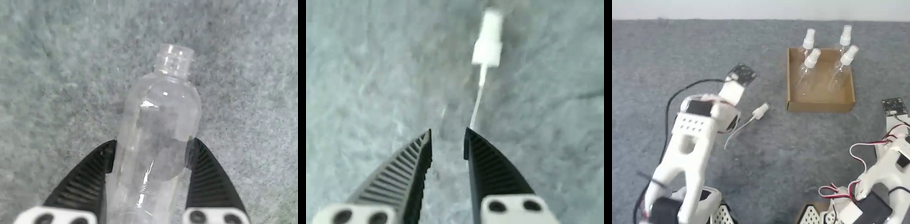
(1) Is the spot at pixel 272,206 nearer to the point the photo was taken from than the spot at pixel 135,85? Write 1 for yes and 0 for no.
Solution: 0
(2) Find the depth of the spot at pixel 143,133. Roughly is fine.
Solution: 5 in
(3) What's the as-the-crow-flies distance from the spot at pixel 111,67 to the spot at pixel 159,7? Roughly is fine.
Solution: 2 in
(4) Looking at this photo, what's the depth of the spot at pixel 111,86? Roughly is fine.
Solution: 5 in
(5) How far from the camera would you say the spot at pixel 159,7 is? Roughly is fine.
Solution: 5 in
